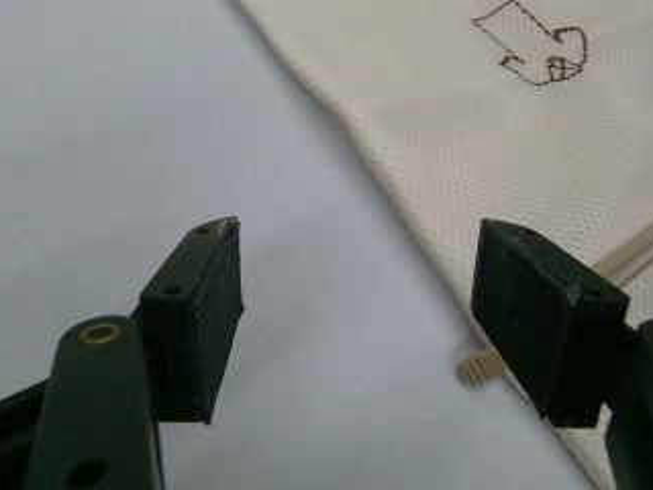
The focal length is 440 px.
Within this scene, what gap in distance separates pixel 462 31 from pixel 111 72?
0.632 feet

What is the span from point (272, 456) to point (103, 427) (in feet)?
0.32

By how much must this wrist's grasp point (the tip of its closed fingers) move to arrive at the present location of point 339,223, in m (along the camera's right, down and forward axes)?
(-0.002, -0.011, 0.070)

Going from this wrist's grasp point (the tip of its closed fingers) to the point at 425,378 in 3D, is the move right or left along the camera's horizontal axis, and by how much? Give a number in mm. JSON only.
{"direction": "right", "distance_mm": 29}

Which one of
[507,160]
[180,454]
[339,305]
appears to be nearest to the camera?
[180,454]

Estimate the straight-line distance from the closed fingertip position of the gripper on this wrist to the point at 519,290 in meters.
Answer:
0.04

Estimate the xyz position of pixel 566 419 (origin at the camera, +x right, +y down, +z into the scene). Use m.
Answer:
(0.043, 0.031, 0.080)

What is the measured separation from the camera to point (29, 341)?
136 mm

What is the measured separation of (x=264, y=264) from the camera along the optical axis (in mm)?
165

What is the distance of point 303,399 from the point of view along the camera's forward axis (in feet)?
0.48

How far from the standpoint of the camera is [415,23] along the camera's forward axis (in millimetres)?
252

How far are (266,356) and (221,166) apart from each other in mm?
79

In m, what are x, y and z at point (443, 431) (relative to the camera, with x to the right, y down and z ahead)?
(0.041, 0.065, 0.154)

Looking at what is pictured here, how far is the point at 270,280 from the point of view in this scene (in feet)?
0.53

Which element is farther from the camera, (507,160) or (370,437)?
(507,160)

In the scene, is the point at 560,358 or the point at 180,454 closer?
the point at 560,358

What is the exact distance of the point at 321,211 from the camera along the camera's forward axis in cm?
18.1

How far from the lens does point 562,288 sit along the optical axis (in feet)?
0.25

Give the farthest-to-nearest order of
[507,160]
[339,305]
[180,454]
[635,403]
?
[507,160]
[339,305]
[180,454]
[635,403]

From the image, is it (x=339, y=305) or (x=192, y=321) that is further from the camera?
(x=339, y=305)

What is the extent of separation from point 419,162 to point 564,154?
8.9 centimetres

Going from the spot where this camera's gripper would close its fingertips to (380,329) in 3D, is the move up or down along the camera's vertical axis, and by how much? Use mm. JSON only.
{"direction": "down", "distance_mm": 29}

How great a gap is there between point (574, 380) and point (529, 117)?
20.1 cm

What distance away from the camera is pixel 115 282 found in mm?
150

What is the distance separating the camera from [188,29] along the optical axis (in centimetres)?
20.7

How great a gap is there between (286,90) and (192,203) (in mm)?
74

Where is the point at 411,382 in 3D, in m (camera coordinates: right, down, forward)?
(0.030, 0.049, 0.159)
